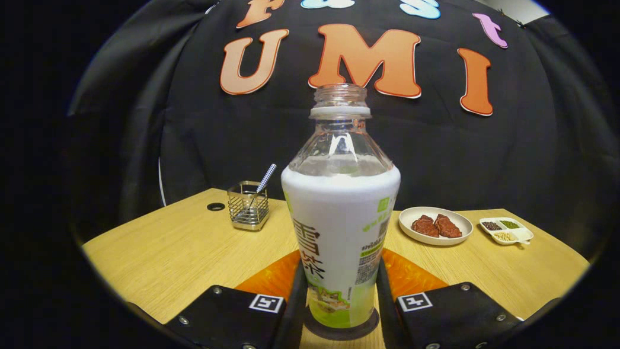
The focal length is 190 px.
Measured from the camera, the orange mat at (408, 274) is 4 in away.
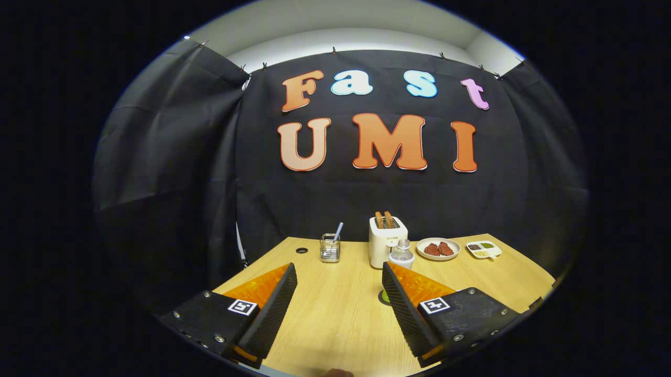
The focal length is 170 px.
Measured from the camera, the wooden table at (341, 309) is 13 in away.
